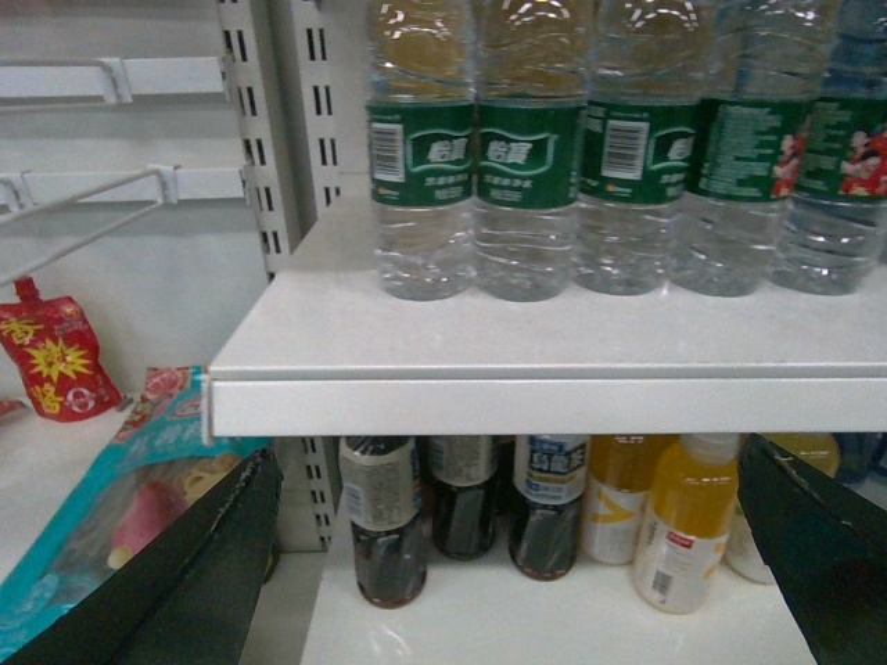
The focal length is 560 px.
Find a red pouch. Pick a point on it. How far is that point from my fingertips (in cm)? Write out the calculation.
Where the fingertips would meet: pixel (504, 473), depth ≈ 10.0 cm
Red pouch: pixel (47, 335), depth ≈ 60.4 cm
Forward = object depth − fingertip depth = 60.4 − 10.0 = 50.4 cm
Right of the fingertips ≈ -45.3 cm
Down from the fingertips ≈ -3.6 cm
Total distance = √(forward² + right² + down²) = √(50.4² + (-45.3)² + (-3.6)²) = 67.9 cm
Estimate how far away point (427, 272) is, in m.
0.348
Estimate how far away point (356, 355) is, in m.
0.301
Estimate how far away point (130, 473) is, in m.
0.520
